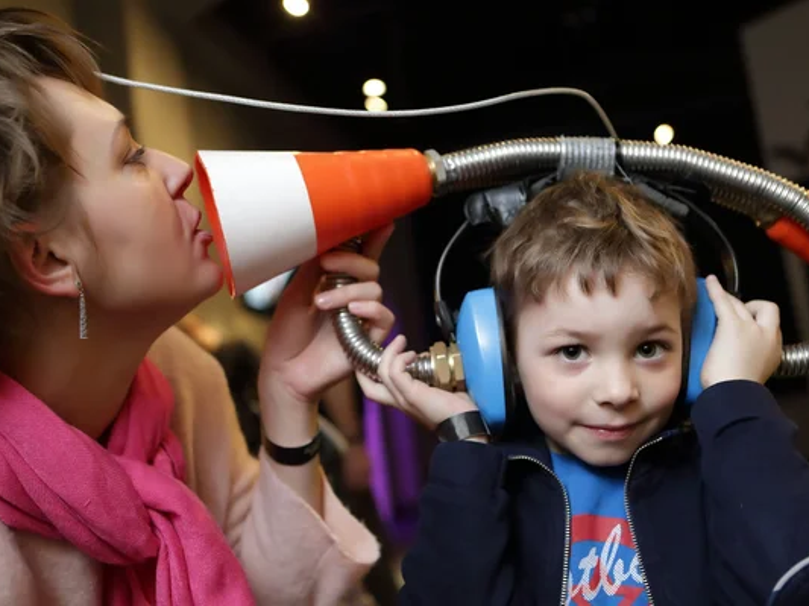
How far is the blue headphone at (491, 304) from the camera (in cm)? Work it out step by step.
Edge pixels: (435, 285), (705, 285)
Actual span parallel to the image plane ~ 26.0 cm
Span in the image = 705 - 435 = 270 px
Focal length ~ 790 px
Depth = focal length * actual span / span in the image = 790 * 26.0 / 270 = 76.1 cm
